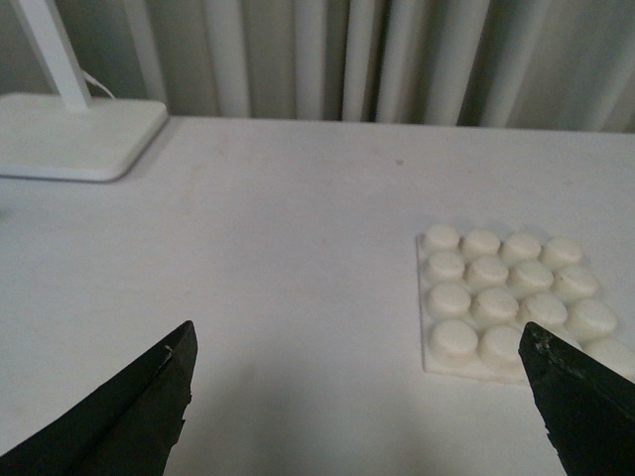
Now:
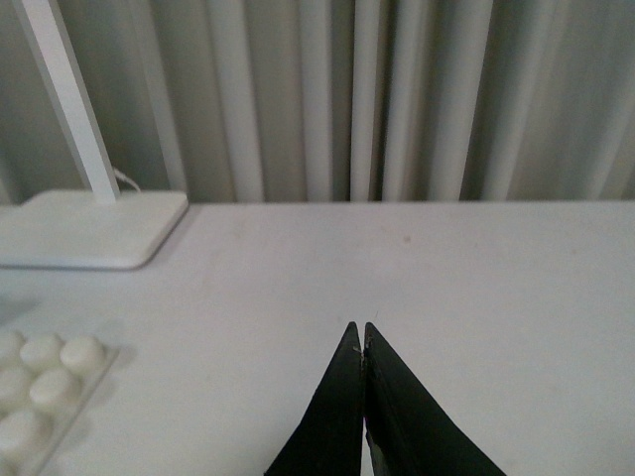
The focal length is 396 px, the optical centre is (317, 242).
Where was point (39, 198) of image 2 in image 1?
[0, 102]
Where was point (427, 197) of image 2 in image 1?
[423, 121]
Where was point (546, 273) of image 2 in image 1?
[538, 203]
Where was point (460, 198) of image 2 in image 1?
[458, 124]
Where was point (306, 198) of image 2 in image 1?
[295, 116]
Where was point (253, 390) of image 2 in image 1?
[233, 305]
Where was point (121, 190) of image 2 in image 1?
[93, 97]
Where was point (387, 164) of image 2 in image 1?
[383, 81]
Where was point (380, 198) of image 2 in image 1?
[373, 120]
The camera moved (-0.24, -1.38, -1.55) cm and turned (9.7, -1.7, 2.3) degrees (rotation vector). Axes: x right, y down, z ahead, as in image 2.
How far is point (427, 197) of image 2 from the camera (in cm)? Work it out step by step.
Match in image 1: (423, 121)
Lens distortion: small
With the camera's turn undone = (423, 121) rotated by (-9.7, 1.7, -2.3) degrees = (428, 186)
Shift in y = 186 - 197 = -11 px
Pixels from centre = 186 - 242 = -56 px
Depth = (focal length * move down - pixels from centre * move ahead) / shift = (396 * (-1.38) - (-56) * (-1.55)) / (-11) = (-546.48 - 86.8) / (-11) = -633.28 / (-11) = 57.6 cm
